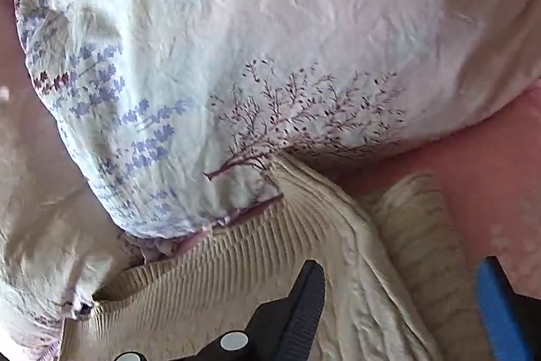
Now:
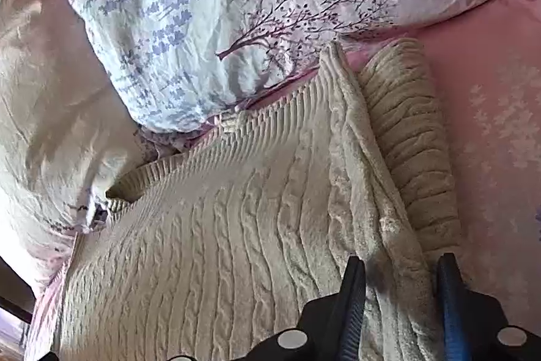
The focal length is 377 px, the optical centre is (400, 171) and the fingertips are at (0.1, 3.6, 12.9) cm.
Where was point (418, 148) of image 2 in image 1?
[453, 311]
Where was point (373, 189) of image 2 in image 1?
[409, 342]
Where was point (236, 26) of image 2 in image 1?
[226, 146]
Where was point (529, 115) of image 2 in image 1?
out of view
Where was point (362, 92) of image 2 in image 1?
[378, 231]
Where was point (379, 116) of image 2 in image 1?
[406, 269]
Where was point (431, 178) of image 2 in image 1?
[470, 345]
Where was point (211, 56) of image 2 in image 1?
[199, 175]
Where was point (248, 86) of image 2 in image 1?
[240, 203]
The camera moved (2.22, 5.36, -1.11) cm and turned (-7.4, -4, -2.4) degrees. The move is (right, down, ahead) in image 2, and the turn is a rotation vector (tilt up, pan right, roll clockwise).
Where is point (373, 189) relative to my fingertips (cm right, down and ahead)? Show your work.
In image 1: (409, 342)
Lens distortion: too large to triangulate
Estimated depth: about 14.9 cm
Right of the camera = (x - centre x) * depth / focal length = (373 - 400) * 14.9 / 377 = -1.1 cm
Down from the camera = (y - centre y) * depth / focal length = (189 - 171) * 14.9 / 377 = 0.7 cm
Offset = (right, down, depth) - fingertips = (-1.1, 0.7, 14.9) - (0.1, 3.6, 12.9) = (-1.2, -2.9, 2.0) cm
Would closing now pinch that exact spot? no
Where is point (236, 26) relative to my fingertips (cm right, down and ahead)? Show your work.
In image 1: (226, 146)
Lens distortion: too large to triangulate
Estimated depth: about 23.2 cm
Right of the camera: about -11.4 cm
Down from the camera: about -10.2 cm
Offset = (right, down, depth) - fingertips = (-11.4, -10.2, 23.2) - (0.1, 3.6, 12.9) = (-11.5, -13.8, 10.3) cm
Would closing now pinch that exact spot? no
